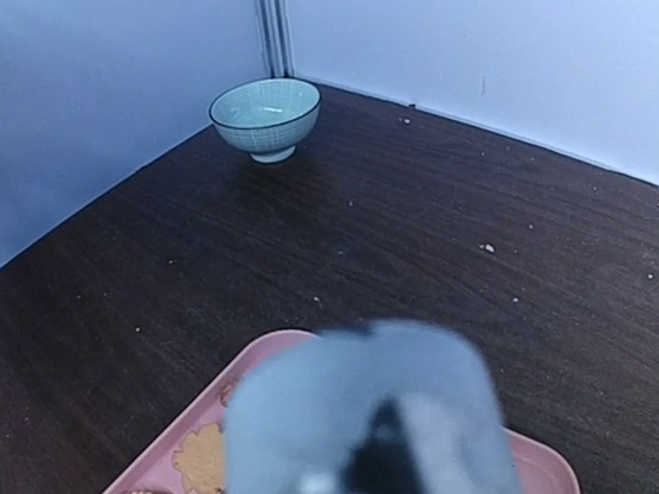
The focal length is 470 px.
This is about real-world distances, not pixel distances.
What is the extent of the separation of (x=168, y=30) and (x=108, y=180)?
194 mm

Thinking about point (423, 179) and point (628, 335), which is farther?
point (423, 179)

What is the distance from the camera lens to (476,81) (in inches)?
19.53

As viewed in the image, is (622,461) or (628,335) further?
(628,335)

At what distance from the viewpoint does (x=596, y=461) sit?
0.743 feet

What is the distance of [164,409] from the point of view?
0.922 ft

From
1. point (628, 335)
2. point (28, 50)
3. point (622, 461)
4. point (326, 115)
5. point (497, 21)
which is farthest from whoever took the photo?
point (326, 115)

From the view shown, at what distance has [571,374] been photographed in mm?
271

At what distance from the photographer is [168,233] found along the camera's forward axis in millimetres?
408

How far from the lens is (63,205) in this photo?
1.570 feet

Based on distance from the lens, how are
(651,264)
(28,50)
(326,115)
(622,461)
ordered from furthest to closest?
(326,115), (28,50), (651,264), (622,461)

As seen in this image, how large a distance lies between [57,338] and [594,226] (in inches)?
17.83

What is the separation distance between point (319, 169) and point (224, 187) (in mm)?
95

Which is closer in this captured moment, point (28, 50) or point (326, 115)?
point (28, 50)

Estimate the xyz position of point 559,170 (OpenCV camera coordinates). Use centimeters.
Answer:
(22.9, -7.4, 43.1)

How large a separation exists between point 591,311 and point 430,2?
14.49 inches

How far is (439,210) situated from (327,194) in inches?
4.00

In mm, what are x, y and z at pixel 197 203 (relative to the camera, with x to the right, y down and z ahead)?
(-126, -41, 438)

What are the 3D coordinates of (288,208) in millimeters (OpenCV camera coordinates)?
(-37, -34, 421)

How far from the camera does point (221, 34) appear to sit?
56.8cm

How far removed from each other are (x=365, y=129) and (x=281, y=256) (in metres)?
0.208

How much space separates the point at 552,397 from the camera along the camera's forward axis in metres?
0.263

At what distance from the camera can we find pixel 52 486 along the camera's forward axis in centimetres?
23.9
